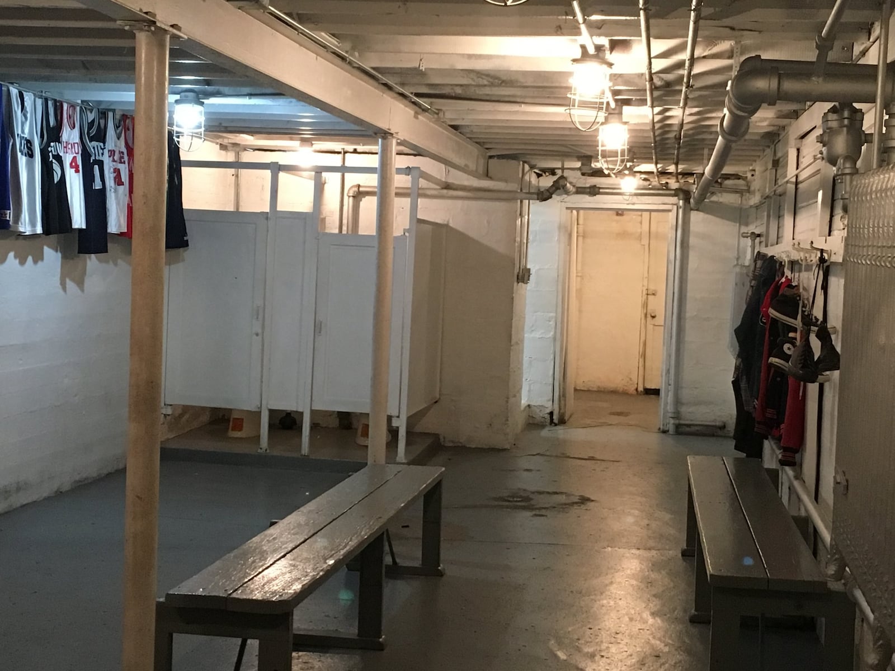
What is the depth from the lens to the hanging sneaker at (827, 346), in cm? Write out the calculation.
Opposite edges: (823, 322), (823, 373)
True size across the view ≈ 19.3 cm
Apparent size = 373 - 322 = 51 px
Focal length ≈ 940 px
Depth = focal length × true size / apparent size = 940 × 19.3 / 51 = 355.7 cm
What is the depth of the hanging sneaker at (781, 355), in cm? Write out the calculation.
Opposite edges: (793, 333), (781, 371)
True size across the view ≈ 17.3 cm
Apparent size = √((793 - 781)² + (371 - 333)²) = 40 px
Depth = focal length × true size / apparent size = 940 × 17.3 / 40 = 406.6 cm
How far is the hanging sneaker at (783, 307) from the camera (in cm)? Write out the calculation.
Opposite edges: (790, 283), (791, 324)
True size across the view ≈ 20.2 cm
Apparent size = √((791 - 790)² + (324 - 283)²) = 41 px
Depth = focal length × true size / apparent size = 940 × 20.2 / 41 = 463.1 cm
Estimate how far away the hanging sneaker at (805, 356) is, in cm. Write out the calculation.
Opposite edges: (803, 336), (814, 382)
True size across the view ≈ 18.5 cm
Apparent size = √((814 - 803)² + (382 - 336)²) = 47 px
Depth = focal length × true size / apparent size = 940 × 18.5 / 47 = 370.0 cm
